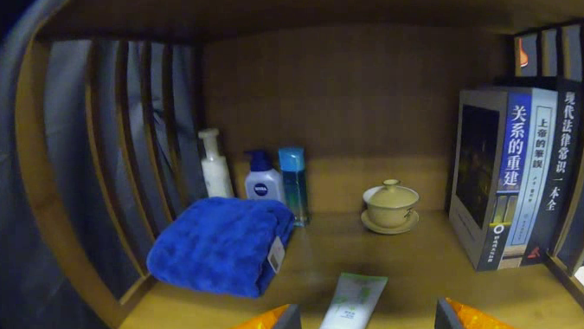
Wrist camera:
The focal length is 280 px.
Prompt: From the camera's point of view, is the saucer located at x=391, y=228 or the folded blue towel located at x=221, y=245 farther away?
[A] the folded blue towel
[B] the saucer
Response: B

Prompt: Depth reading at the wooden countertop located at x=406, y=264?
[A] 32.7 centimeters
[B] 107.1 centimeters
[C] 59.2 centimeters
Response: A

Prompt: Judge whether the surface at x=334, y=113 lies more than 33 centimeters away from the camera.
[A] No
[B] Yes
Response: B

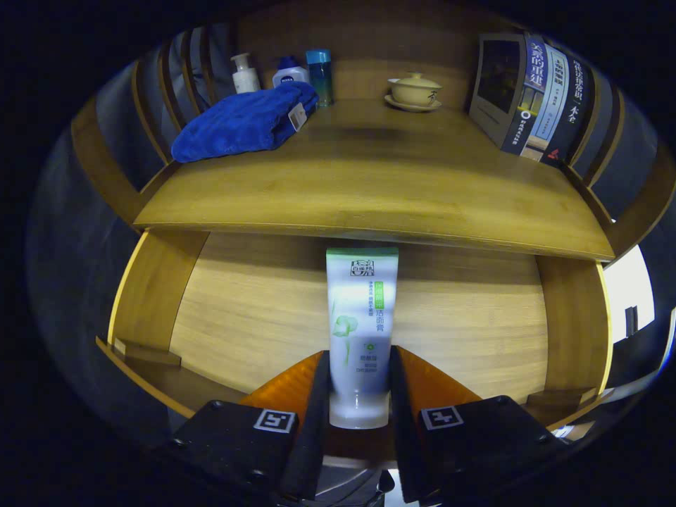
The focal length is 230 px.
Prompt: From the camera's point of view, is the blue towel located at x=241, y=123 or the open drawer located at x=241, y=317 farther away?
[A] the open drawer
[B] the blue towel
Response: A

Prompt: Depth reading at the surface at x=360, y=232?
[A] 7.3 centimeters
[B] 15.5 centimeters
[C] 1.6 centimeters
[D] 3.5 centimeters
Response: B

Prompt: Judge whether the white tube located at x=360, y=331 lies more than 7 centimeters away from the camera.
[A] Yes
[B] No
Response: A

